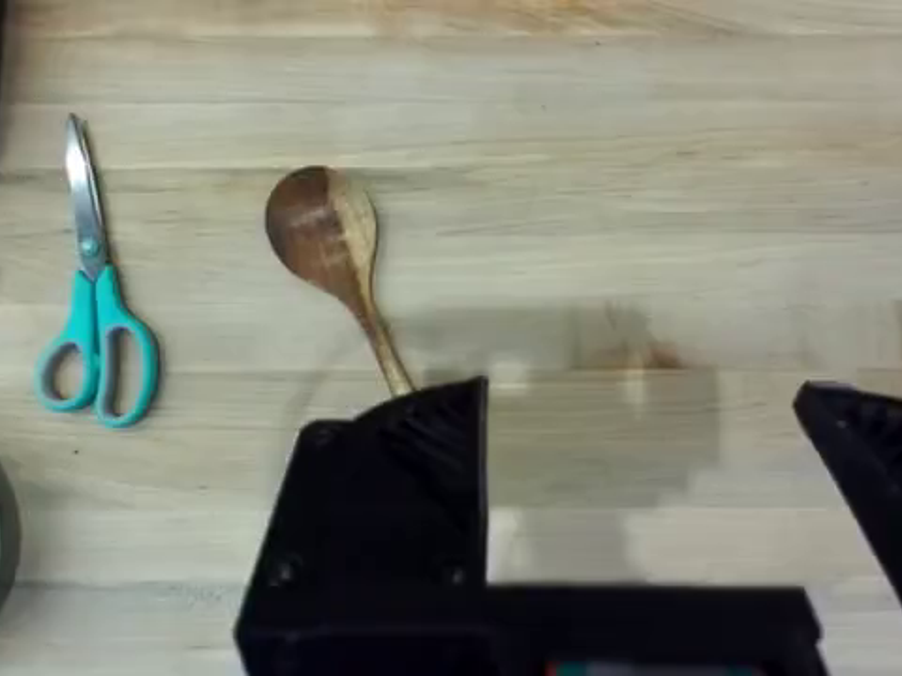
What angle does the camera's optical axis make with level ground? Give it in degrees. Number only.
85
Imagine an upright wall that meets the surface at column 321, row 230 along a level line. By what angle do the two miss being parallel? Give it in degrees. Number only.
83
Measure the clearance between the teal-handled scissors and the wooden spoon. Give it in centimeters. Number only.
9
